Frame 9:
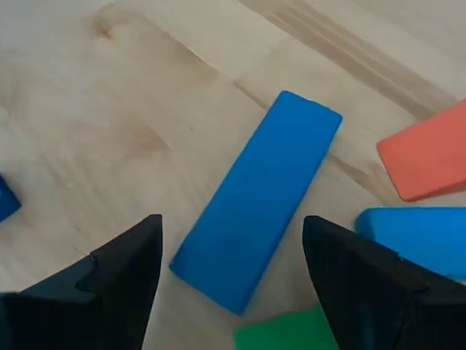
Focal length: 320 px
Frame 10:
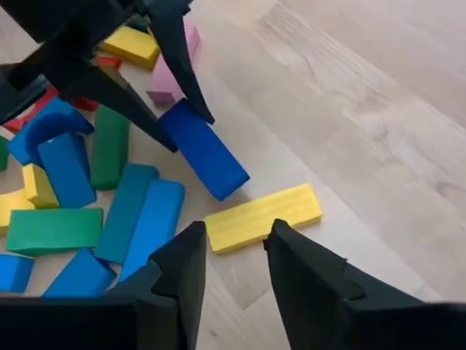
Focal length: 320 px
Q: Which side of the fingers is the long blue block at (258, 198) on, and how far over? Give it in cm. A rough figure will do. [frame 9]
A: I'd say 1 cm to the right.
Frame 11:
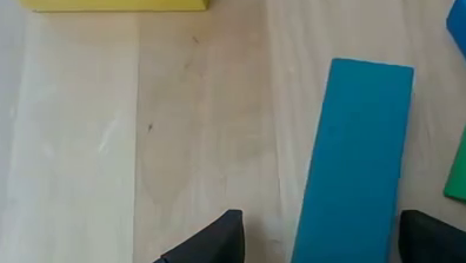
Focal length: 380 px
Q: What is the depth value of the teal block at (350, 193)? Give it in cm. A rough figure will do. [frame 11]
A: About 10 cm.
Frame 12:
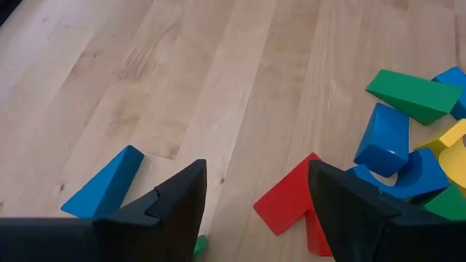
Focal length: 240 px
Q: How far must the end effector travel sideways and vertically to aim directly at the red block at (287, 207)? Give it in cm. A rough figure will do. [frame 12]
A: 3 cm to the right and 6 cm down in the gripper's frame.
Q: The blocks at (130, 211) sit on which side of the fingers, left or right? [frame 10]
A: It's left for the blocks at (130, 211).
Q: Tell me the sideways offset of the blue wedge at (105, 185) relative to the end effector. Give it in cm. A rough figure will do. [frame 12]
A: 11 cm to the left.
